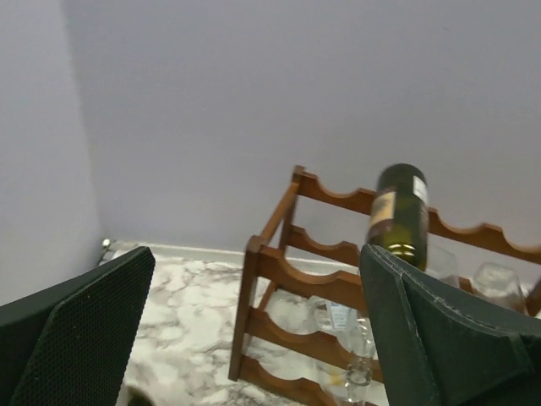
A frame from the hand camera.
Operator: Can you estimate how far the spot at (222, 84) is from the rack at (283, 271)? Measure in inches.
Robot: Close to 13.5 in.
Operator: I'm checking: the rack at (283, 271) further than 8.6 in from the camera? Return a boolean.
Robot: True
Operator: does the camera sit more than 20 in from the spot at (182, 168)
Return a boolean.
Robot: True
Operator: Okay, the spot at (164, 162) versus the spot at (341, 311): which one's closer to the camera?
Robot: That would be the spot at (341, 311).
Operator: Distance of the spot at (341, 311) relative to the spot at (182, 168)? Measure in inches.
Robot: Best guess: 15.1 in.
